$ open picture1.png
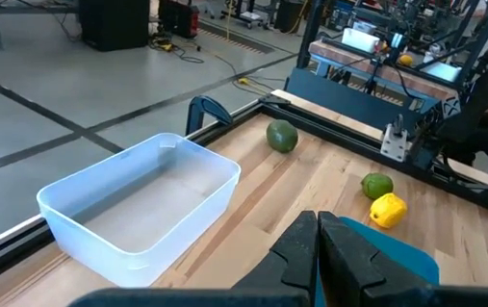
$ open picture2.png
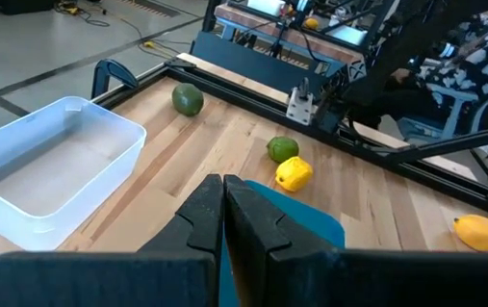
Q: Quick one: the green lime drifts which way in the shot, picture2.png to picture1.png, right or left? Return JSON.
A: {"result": "right"}
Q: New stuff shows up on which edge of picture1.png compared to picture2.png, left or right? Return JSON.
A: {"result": "left"}
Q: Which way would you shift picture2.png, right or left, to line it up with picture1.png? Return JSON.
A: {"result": "right"}
